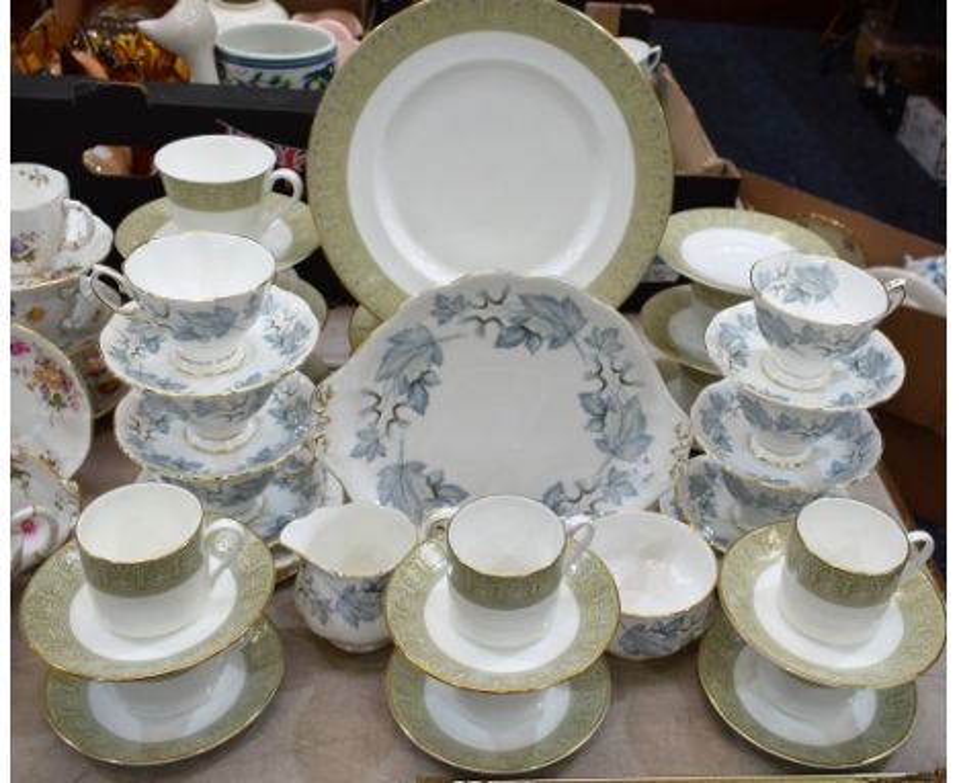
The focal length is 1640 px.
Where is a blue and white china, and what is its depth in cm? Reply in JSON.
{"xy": [503, 404], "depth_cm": 105.2}
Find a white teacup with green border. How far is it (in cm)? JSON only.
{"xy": [152, 558], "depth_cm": 88.0}
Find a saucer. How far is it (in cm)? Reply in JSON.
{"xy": [128, 656], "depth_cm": 89.4}
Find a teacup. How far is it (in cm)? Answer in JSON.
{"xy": [195, 294], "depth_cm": 102.9}
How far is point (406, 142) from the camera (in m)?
1.09
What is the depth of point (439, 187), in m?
1.11
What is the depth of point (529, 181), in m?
1.11
